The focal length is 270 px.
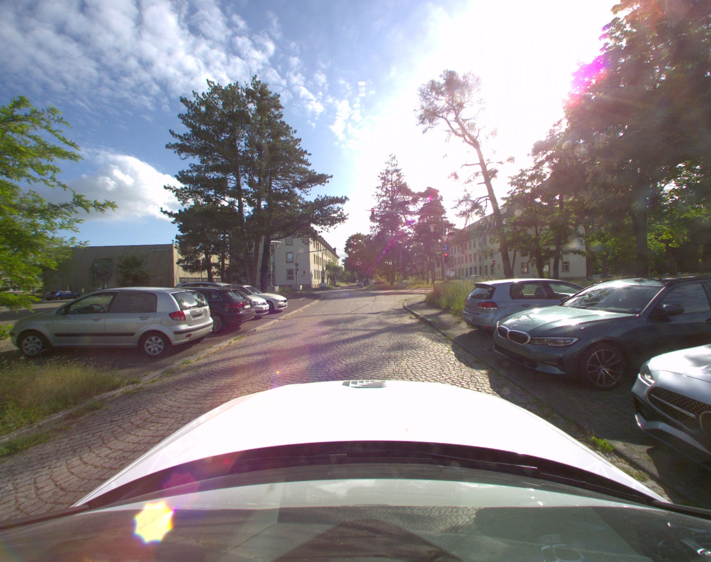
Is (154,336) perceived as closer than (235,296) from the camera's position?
Yes

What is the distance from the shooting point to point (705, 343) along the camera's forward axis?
2.41 metres

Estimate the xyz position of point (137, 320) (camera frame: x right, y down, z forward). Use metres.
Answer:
(-4.76, 0.87, 5.67)

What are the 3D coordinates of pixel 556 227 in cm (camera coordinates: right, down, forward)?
(1647, -429, 2233)

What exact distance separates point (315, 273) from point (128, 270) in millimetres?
31910

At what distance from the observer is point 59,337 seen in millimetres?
5608

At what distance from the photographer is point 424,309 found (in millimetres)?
12427

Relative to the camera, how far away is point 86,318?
18.4 ft

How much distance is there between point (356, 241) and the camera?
6352cm

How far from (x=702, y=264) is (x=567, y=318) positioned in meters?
106

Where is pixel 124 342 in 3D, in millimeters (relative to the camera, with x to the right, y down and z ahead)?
(-5148, 1352, 5805)

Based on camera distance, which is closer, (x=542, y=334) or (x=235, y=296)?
(x=542, y=334)

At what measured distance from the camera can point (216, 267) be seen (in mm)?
45434

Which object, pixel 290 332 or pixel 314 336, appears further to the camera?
pixel 290 332

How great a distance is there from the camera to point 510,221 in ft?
106

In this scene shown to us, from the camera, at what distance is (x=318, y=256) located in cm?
6424

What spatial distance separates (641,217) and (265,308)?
24518mm

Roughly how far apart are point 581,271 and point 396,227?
40248 mm

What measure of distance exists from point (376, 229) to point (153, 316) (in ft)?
156

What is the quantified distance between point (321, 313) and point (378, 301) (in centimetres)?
692

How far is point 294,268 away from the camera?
54780 mm

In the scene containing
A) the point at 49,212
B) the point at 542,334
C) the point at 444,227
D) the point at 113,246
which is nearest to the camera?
the point at 542,334

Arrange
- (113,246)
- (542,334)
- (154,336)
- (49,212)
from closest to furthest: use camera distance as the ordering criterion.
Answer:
(542,334) < (154,336) < (49,212) < (113,246)
